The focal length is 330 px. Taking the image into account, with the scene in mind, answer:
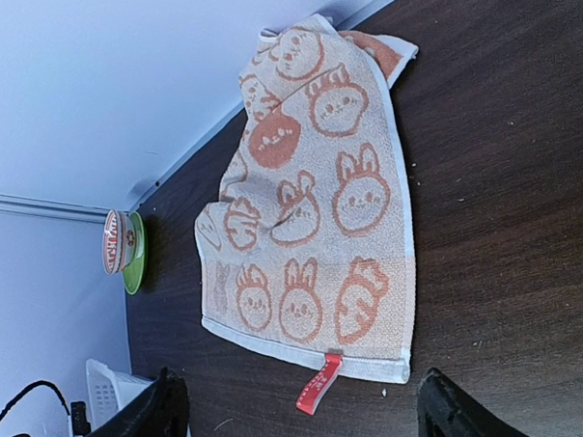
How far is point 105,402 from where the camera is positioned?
0.465 metres

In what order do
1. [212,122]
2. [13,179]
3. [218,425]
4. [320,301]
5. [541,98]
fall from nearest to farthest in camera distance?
[541,98]
[320,301]
[218,425]
[212,122]
[13,179]

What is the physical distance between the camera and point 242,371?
306 mm

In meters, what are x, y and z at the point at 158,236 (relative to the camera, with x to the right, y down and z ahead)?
(-0.214, 0.030, 0.499)

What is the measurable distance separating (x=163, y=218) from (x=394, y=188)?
39.1cm

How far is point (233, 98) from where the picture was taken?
378 millimetres

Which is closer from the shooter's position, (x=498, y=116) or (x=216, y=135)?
(x=498, y=116)

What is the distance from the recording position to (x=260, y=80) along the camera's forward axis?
0.947 ft

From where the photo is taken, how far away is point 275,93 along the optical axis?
259 mm

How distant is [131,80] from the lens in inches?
12.46

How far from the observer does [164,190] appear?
501 millimetres

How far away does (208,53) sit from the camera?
30.0 cm

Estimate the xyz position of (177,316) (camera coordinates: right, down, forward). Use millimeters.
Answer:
(-159, 137, 423)

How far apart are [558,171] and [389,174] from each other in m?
0.108

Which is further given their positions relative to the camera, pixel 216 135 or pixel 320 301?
pixel 216 135

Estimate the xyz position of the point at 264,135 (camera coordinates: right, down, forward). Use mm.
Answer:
(-22, -69, 266)

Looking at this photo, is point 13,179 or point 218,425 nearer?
point 218,425

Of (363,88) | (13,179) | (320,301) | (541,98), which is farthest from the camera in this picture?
(13,179)

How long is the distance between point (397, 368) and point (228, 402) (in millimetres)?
223

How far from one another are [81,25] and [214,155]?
219 mm

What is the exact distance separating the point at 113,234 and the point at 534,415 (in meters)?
0.646

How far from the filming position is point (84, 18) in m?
0.220

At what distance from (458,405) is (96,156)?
549mm
